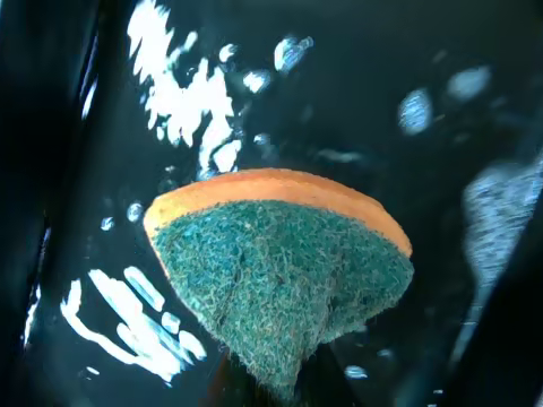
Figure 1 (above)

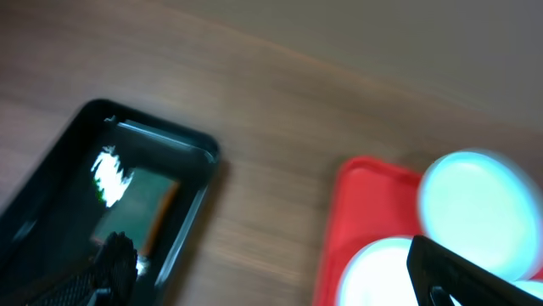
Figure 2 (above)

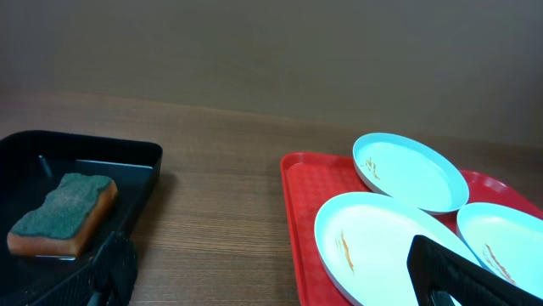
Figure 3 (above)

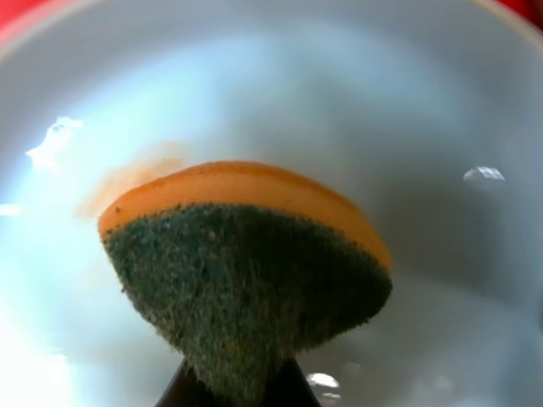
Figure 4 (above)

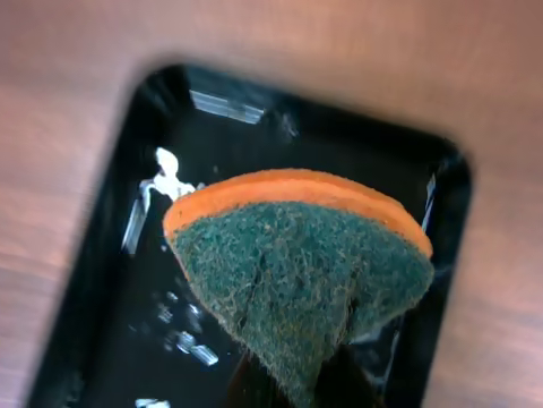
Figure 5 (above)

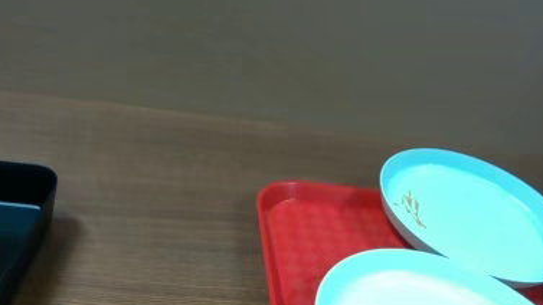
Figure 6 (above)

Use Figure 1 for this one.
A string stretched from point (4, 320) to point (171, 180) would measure 9.3 centimetres.
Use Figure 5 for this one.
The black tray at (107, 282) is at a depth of 23.0 centimetres.
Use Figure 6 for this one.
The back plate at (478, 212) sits 48.2 centimetres from the camera.
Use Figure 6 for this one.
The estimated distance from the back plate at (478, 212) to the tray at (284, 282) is 23.9 centimetres.
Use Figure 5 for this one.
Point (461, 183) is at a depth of 22.5 centimetres.
